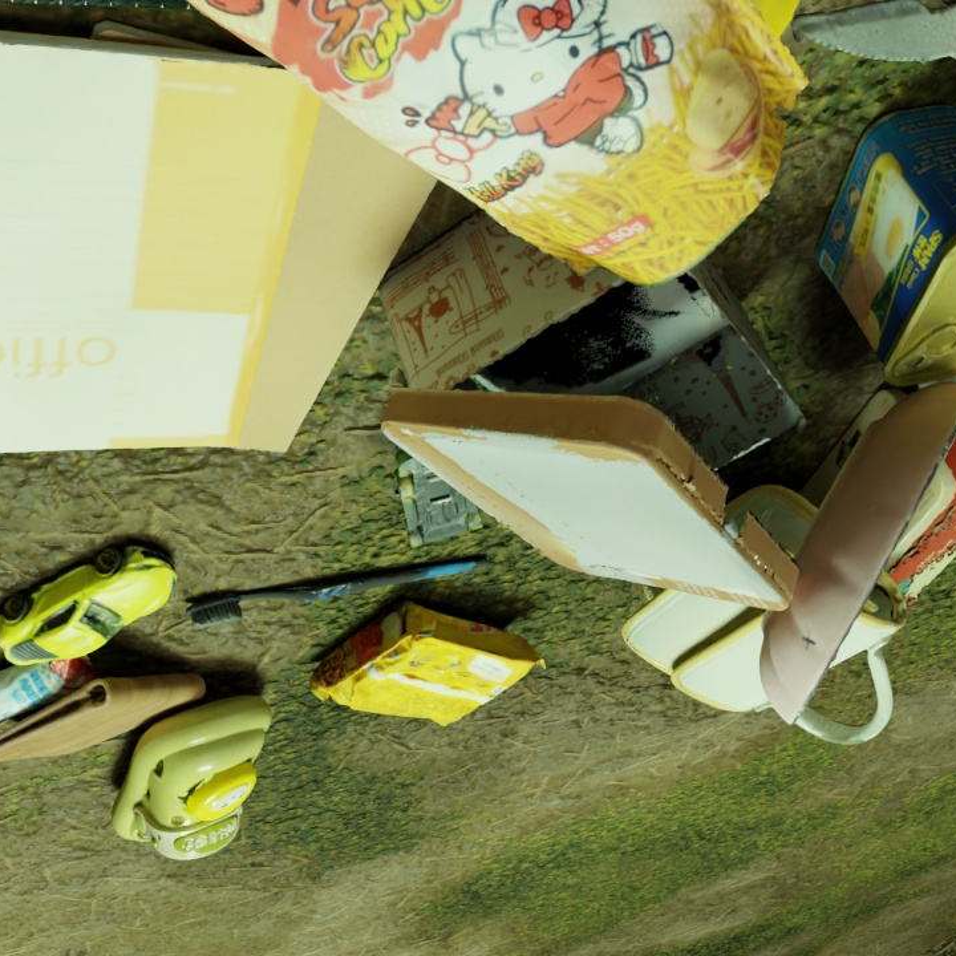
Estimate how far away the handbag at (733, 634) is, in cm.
77.9
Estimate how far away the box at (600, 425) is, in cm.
54.3
